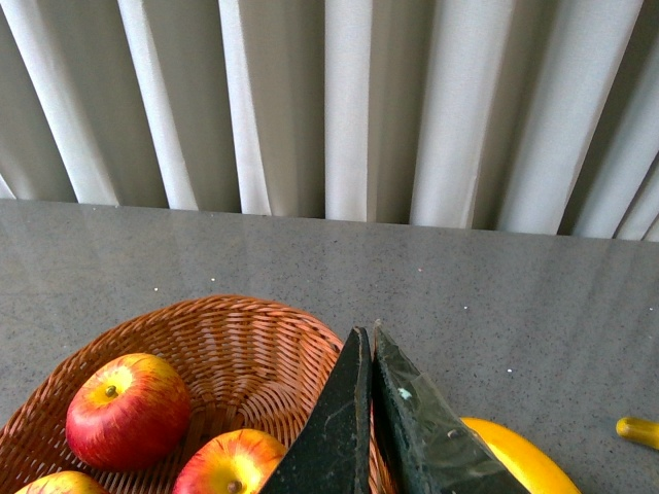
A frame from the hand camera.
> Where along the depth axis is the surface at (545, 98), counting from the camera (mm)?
499 mm
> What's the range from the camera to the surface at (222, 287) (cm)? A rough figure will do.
49 cm
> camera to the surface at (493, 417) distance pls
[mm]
343 mm
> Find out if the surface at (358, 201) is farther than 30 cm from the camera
Yep
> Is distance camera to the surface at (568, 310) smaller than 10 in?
Nope
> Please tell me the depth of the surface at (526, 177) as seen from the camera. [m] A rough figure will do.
0.56 m
